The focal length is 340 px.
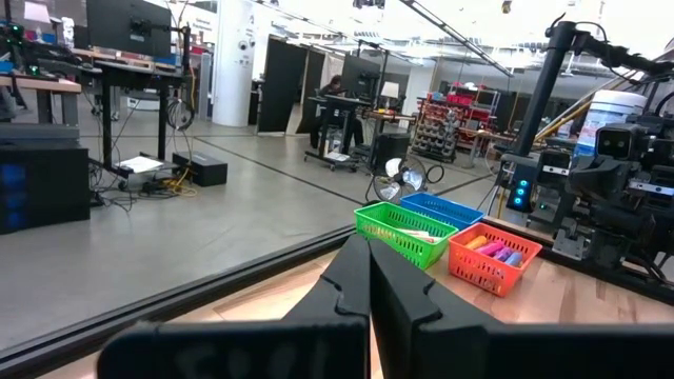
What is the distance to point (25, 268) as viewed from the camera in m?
1.194

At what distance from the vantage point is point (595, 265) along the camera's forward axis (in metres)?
0.440

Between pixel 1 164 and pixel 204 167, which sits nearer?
pixel 1 164

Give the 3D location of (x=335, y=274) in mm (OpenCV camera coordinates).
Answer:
(-1, 19, 78)

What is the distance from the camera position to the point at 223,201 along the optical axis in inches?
73.21

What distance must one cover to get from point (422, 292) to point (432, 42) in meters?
3.830

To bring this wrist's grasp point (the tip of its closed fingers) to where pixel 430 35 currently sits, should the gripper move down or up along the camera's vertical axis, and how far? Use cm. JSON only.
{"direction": "up", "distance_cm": 162.0}

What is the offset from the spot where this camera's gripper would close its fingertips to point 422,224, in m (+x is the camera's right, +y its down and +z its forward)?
(0.110, 0.028, 0.385)

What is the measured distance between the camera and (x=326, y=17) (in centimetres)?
359.7

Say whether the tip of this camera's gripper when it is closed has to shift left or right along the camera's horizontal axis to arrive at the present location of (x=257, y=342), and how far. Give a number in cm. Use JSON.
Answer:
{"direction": "left", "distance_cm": 1.9}

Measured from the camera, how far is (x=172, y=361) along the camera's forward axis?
0.036m

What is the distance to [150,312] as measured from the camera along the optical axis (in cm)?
30.0

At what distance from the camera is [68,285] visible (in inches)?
44.91

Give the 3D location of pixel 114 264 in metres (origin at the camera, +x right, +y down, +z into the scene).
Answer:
(-0.847, 0.271, 1.268)

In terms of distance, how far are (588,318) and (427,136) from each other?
9.650ft

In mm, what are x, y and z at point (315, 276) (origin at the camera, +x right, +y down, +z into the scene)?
(-27, 91, 372)

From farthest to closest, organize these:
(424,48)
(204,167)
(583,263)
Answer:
(424,48)
(204,167)
(583,263)

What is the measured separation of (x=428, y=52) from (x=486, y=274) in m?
3.595

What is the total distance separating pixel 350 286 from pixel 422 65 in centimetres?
375.9

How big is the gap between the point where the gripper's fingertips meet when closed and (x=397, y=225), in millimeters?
418

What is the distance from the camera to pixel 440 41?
3428mm

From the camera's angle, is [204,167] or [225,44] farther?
[225,44]

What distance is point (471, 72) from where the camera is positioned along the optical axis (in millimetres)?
3505

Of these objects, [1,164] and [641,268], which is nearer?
[641,268]

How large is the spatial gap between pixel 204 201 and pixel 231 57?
2.109 m

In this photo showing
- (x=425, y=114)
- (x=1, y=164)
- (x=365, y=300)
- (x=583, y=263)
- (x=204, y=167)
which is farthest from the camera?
(x=425, y=114)
